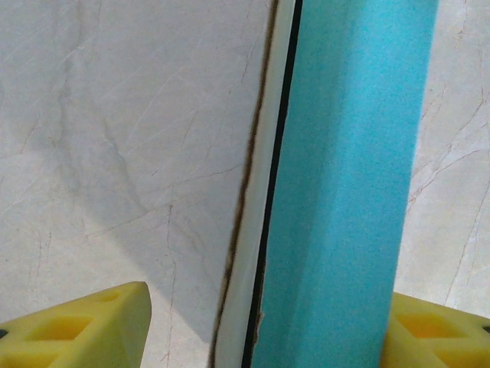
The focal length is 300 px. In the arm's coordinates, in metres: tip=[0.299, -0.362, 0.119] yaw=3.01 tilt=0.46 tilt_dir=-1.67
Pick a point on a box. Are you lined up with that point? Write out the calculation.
Box: pixel (344, 192)
Going straight down, the gripper lands at: (244, 241)
Gap right in the picture ~ 0.019 m
Gap up in the picture ~ 0.033 m
Picture right, in the arm's axes = (cos(yaw), sin(yaw)) = (cos(3.01), sin(3.01)) = (-0.991, 0.131)
Picture up, in the arm's axes = (-sin(yaw), cos(yaw)) = (-0.131, -0.991)
Move = gap right * picture right + gap up * picture up = 0.019 * (-0.991, 0.131) + 0.033 * (-0.131, -0.991) = (-0.023, -0.030) m
Target = tip + move = (0.299, -0.362) + (-0.023, -0.030) = (0.276, -0.392) m
Length of the move = sqrt((-0.023)**2 + (-0.030)**2) = 0.038 m
Lined up (within 0.02 m)? 0.038 >= 0.02, so no
